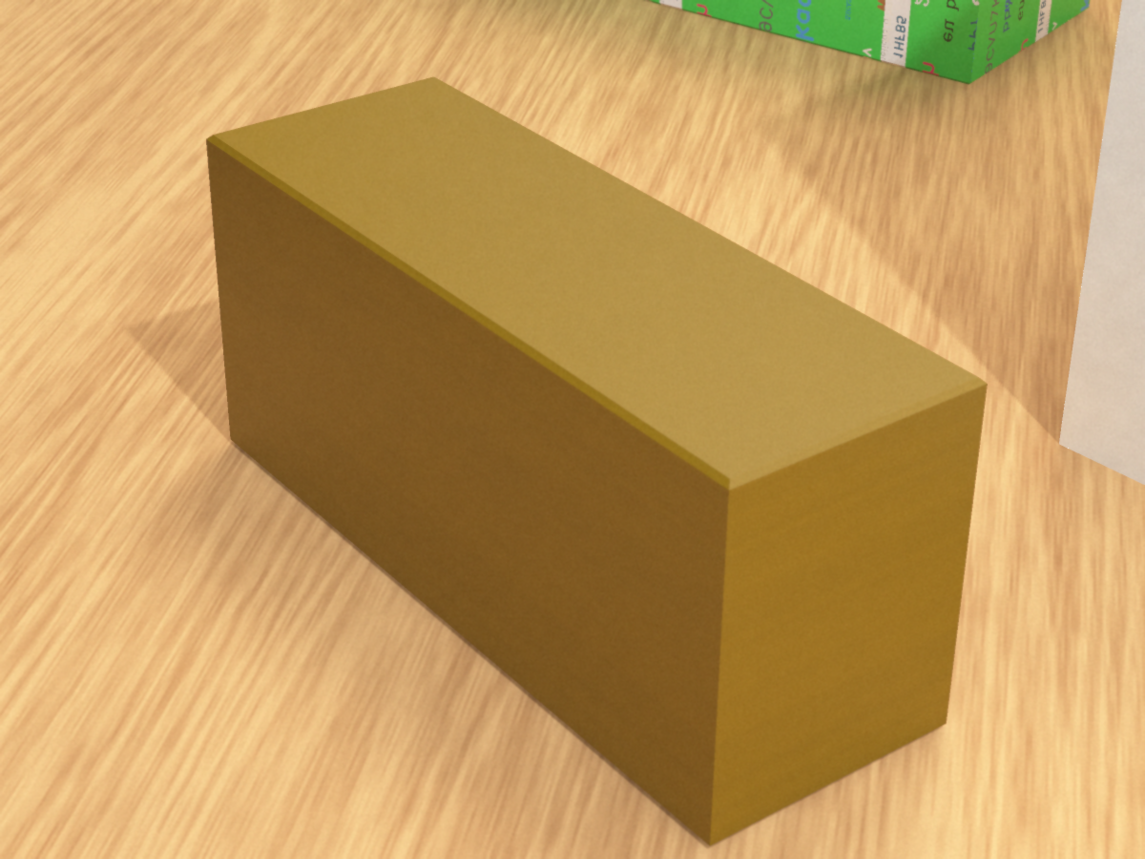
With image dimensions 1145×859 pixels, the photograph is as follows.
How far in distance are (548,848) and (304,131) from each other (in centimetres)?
13.3

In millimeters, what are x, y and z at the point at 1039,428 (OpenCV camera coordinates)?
(87, 0, 413)

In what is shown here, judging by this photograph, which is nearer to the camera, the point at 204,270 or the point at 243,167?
the point at 243,167

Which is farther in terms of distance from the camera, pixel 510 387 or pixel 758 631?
pixel 510 387

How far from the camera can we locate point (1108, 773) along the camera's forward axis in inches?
12.90

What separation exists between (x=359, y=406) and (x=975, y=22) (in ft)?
0.827

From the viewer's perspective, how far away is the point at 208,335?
0.441m

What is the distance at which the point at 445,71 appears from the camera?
56.3 centimetres

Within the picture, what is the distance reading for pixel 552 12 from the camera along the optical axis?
23.61 inches

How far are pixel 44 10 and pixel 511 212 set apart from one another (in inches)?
11.53

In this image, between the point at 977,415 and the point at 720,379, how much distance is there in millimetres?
36

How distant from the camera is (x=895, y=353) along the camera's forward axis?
311 mm

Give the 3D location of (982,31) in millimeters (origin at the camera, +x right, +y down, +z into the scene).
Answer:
(102, -99, 553)

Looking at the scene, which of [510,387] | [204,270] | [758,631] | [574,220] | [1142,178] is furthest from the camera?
[204,270]

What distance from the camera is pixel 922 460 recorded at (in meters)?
0.304

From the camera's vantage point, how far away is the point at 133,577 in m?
0.369

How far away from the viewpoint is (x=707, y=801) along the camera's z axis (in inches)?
12.15
